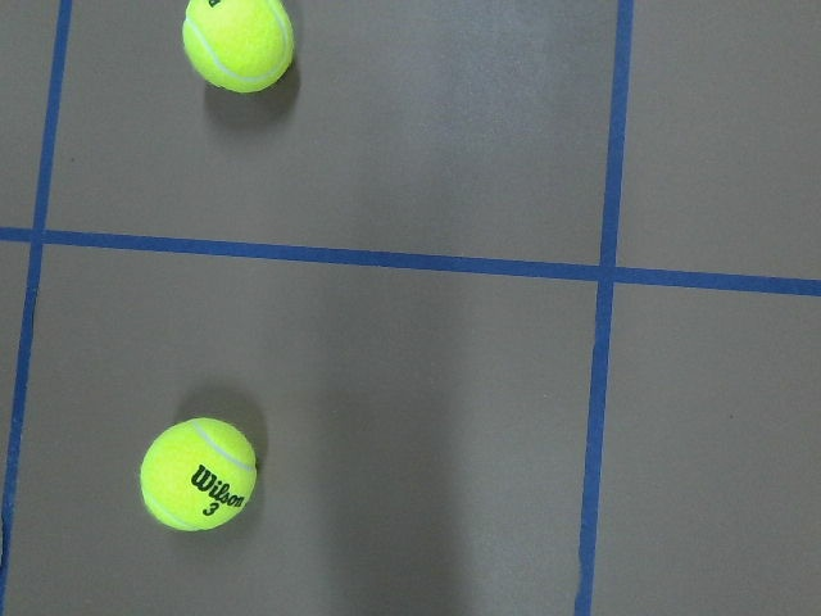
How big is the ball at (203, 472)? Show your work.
Real size ≈ 6.7 cm
Edge pixels: (140, 479), (256, 468)
Apparent size = √((256 - 140)² + (479 - 468)²) = 117 px
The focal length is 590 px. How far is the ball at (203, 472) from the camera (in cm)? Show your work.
Depth = focal length × real size / apparent size = 590 × 6.7 / 117 = 33.8 cm
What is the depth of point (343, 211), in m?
0.406
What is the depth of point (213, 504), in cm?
34.9
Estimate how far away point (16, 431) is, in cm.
42.8
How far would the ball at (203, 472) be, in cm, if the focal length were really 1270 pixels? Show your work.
Depth = focal length × real size / apparent size = 1270 × 6.7 / 117 = 72.7 cm
